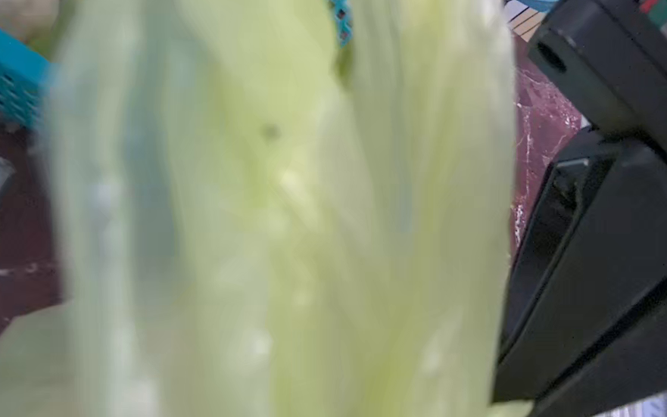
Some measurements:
Determine whether the spot at pixel (574, 46) is positioned at a distance of less than 4.1 centimeters from the camera. True or false? false
Given 16 centimeters, is the spot at pixel (576, 300) nearer the camera than that? True or false? true
Please tell me the depth of the spot at pixel (605, 194) as seen from the camera. approx. 8.4 centimeters
Tell me the distance from the camera to the spot at pixel (656, 172). approx. 7.9 centimeters
Say how far the spot at pixel (614, 385) is from the spot at pixel (604, 84). approx. 5.5 centimeters
Estimate the distance from the camera to the spot at pixel (604, 84). approx. 8.0 centimeters
From the viewpoint of this shot, is the spot at pixel (614, 385) under 5 centimeters away? True or false? false
Distance from the spot at pixel (576, 300) to the spot at pixel (574, 46)? approx. 4.5 centimeters
